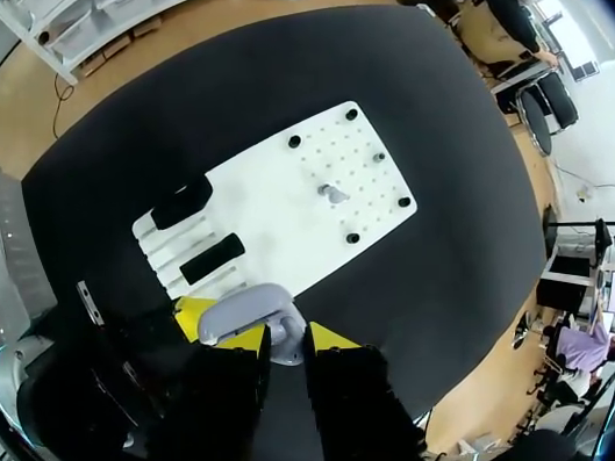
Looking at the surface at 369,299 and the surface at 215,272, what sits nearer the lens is the surface at 215,272.
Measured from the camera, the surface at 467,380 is 90.2 cm away.
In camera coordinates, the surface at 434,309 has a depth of 29.8 cm.
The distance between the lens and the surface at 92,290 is 20.6 cm.
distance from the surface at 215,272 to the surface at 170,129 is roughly 17.1 cm
